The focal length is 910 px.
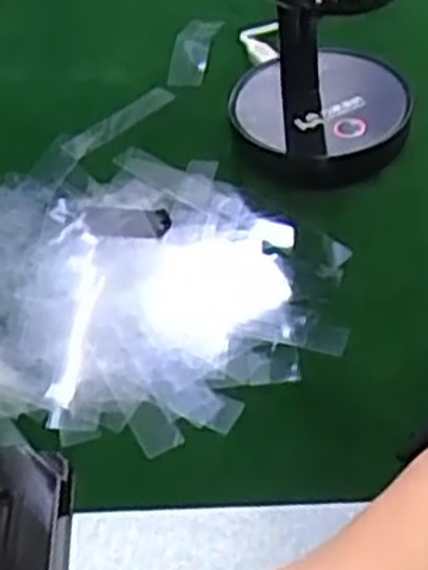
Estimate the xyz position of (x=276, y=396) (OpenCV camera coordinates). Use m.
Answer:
(0.025, 0.045, 0.365)

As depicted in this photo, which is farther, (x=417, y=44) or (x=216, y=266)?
(x=417, y=44)

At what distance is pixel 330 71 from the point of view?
18.78 inches

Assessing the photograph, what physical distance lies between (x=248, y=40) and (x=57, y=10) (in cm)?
13.1

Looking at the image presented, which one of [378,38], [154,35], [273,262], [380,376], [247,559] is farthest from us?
[154,35]

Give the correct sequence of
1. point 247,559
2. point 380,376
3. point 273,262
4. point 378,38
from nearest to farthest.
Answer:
point 247,559 < point 380,376 < point 273,262 < point 378,38

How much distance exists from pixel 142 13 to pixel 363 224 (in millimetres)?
229

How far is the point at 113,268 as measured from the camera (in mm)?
416

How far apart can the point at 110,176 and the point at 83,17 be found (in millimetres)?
148

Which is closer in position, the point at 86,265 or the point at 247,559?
the point at 247,559

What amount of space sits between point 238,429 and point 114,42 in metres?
0.29

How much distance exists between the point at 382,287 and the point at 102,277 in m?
0.12

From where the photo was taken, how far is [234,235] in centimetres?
42.3

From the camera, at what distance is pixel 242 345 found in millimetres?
377

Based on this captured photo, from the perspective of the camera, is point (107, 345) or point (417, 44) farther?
point (417, 44)

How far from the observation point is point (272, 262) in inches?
16.09

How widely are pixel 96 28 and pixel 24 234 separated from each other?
0.577ft

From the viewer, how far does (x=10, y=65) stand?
0.55 metres

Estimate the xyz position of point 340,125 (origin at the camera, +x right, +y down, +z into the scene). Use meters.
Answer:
(0.063, -0.079, 0.445)

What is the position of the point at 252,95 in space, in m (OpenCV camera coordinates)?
(0.020, -0.099, 0.468)

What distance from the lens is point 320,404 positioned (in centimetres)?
36.3

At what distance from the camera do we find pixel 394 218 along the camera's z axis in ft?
1.40

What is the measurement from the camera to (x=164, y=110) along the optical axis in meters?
0.50
